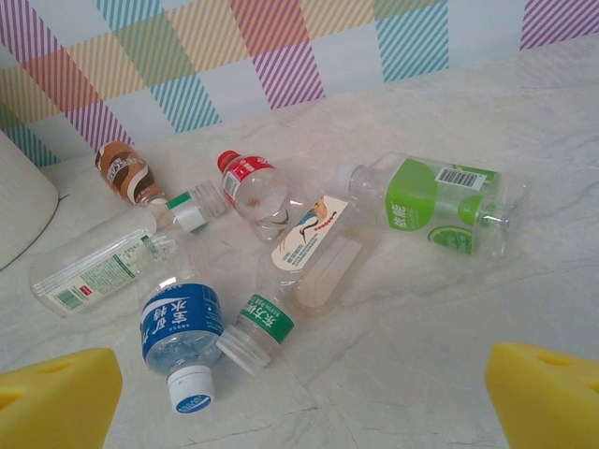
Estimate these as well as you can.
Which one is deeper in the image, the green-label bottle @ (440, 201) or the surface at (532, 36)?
The surface at (532, 36)

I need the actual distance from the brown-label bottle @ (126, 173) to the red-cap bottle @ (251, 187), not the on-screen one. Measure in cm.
20.4 centimeters

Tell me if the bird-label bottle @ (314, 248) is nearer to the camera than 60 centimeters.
Yes

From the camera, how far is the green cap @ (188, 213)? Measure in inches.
15.9 inches

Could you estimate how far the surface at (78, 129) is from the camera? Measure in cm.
64.2 centimeters

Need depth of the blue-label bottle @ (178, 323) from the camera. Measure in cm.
27.3 centimeters

